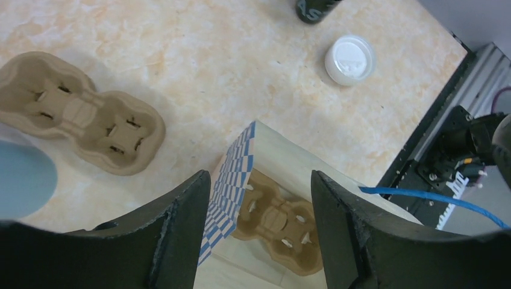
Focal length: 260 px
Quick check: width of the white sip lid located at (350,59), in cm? 9.9 centimetres.
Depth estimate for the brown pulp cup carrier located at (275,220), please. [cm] 40.1 centimetres.
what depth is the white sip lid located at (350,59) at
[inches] 19.7 inches.
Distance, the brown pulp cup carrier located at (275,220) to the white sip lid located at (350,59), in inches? 13.1 inches.
